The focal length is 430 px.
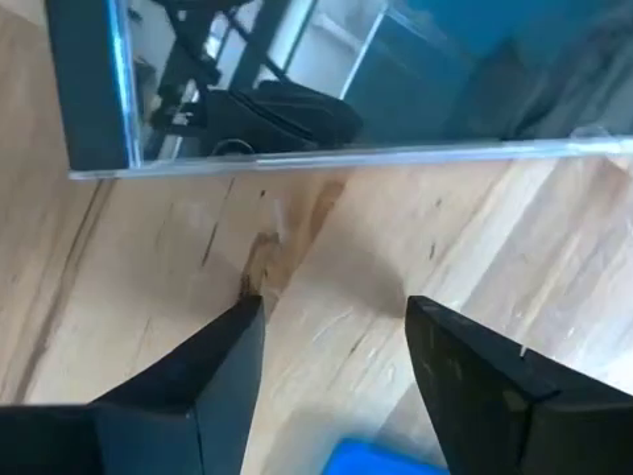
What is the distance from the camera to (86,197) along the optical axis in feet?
0.306

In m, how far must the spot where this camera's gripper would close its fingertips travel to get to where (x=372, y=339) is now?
0.012

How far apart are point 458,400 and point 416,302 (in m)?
0.026

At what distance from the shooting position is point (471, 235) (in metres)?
0.108

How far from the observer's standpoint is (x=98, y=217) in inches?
3.72

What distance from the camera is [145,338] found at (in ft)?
0.337

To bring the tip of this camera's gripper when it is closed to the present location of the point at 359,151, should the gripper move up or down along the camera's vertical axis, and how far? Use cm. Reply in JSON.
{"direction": "up", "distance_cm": 3.9}

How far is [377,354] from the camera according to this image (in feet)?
0.369

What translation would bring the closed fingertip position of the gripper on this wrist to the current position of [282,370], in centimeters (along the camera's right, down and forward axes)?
(-1.4, 1.5, 0.0)

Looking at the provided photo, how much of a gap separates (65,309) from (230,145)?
2.18 inches

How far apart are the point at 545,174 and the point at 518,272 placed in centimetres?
2.5

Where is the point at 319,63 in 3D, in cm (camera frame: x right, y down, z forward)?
(0.1, -3.8, 9.3)

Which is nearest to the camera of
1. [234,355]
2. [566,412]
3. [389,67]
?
[566,412]

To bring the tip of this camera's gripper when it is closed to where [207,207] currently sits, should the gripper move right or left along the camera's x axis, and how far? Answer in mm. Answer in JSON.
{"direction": "left", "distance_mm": 31}

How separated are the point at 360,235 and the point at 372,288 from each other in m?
0.014

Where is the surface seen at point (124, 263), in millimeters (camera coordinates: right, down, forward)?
(-45, 6, 98)

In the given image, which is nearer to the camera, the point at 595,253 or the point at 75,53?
the point at 75,53

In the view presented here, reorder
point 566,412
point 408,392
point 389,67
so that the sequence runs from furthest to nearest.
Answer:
point 408,392 → point 389,67 → point 566,412

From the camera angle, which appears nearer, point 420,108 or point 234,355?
point 234,355

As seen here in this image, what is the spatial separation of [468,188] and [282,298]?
0.173 feet

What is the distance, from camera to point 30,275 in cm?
9.5

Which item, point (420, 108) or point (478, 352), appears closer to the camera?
point (478, 352)

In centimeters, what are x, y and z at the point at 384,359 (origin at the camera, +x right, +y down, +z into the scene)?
(1.8, 3.2, 11.3)

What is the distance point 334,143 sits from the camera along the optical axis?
9.8 cm

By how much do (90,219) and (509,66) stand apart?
10.2 centimetres

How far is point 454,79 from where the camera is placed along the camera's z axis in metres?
0.098

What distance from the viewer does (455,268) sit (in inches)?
4.32
